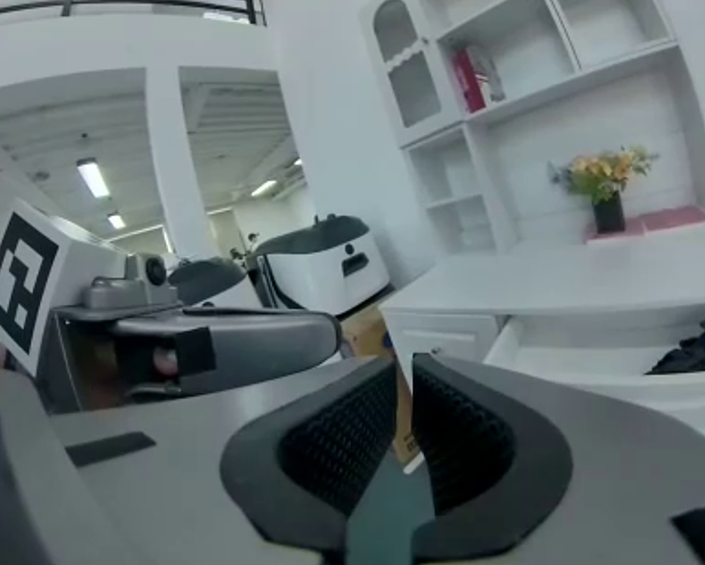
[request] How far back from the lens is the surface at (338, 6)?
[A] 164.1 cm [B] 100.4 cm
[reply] B
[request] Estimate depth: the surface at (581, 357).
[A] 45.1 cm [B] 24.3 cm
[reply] A
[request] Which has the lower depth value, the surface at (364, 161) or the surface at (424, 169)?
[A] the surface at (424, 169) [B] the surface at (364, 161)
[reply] A
